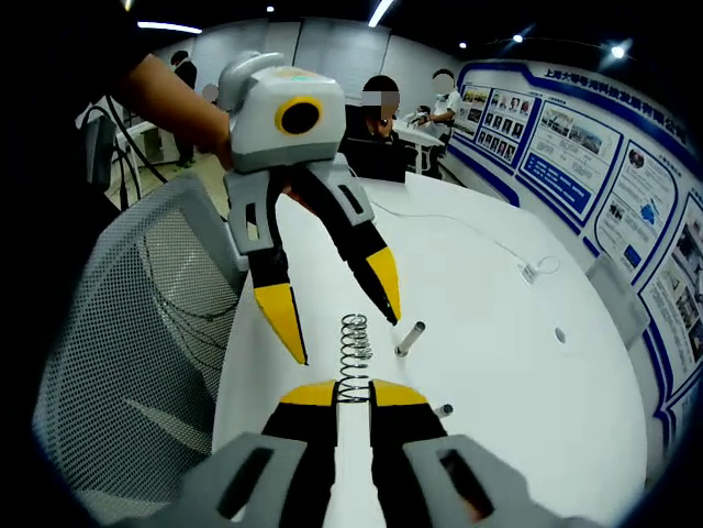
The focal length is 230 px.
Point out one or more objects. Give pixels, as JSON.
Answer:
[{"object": "spring", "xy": [352, 351]}, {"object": "mesh chair", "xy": [143, 330]}]

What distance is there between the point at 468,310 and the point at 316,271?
0.813 ft

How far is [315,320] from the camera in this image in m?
0.277

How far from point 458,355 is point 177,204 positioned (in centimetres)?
40.2

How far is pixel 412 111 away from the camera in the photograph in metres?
3.693

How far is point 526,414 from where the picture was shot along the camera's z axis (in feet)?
0.700

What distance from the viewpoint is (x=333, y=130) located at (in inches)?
5.10

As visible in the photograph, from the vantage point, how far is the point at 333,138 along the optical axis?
0.136 meters

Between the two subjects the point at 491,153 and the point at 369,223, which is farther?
the point at 491,153

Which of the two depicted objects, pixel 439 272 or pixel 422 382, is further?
pixel 439 272

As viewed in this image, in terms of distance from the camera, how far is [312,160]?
149mm

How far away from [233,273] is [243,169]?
0.216 meters

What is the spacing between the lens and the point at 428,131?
7.427 feet

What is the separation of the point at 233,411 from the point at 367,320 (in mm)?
196

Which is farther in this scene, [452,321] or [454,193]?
[454,193]

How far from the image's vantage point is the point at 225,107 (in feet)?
0.324

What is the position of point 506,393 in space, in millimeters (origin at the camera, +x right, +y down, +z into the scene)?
(211, 169, 239)

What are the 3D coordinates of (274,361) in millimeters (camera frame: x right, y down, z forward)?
(-88, 96, 227)
